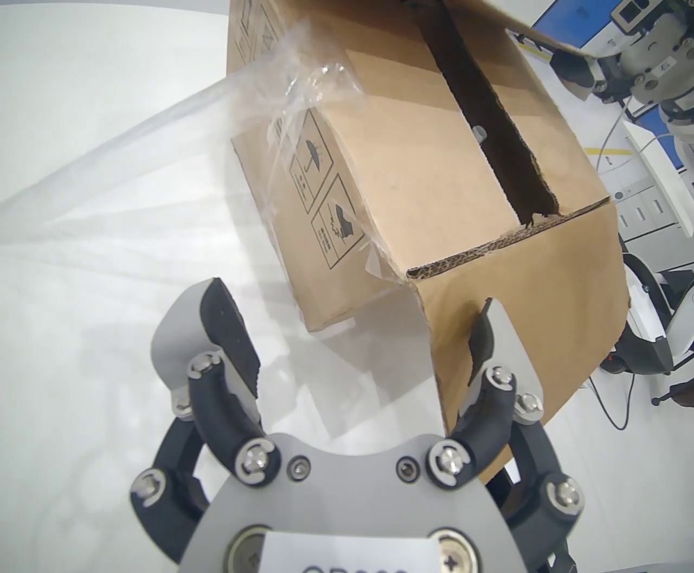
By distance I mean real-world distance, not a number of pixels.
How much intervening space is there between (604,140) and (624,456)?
3.72 m

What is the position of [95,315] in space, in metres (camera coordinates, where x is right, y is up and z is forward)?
(-0.192, -0.021, 0.183)

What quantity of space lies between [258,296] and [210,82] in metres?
0.26

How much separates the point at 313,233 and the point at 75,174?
219 millimetres

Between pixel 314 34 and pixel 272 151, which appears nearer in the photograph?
pixel 314 34

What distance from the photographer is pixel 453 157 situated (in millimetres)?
149

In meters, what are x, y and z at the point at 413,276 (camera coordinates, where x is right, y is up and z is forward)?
(0.027, 0.005, 0.113)

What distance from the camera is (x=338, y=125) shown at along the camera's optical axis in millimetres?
120

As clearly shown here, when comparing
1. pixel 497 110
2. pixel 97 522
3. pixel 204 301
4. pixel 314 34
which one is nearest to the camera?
pixel 204 301

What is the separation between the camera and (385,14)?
0.15 metres

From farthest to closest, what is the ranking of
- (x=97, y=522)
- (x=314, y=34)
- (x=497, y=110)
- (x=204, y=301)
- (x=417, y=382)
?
(x=417, y=382), (x=497, y=110), (x=97, y=522), (x=314, y=34), (x=204, y=301)

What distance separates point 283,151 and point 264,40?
0.06 metres

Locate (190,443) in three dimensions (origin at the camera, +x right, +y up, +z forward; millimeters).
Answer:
(-49, -48, 76)

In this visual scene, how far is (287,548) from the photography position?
0.04m

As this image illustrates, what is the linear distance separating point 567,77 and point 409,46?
0.18m

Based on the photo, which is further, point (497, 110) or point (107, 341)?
point (497, 110)

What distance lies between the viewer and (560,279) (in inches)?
6.64

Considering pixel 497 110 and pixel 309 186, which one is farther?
pixel 497 110

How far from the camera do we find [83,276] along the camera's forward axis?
0.19 metres

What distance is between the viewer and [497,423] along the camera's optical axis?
0.07 m

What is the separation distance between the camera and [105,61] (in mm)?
236

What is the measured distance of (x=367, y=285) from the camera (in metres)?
0.14

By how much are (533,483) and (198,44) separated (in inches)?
18.49
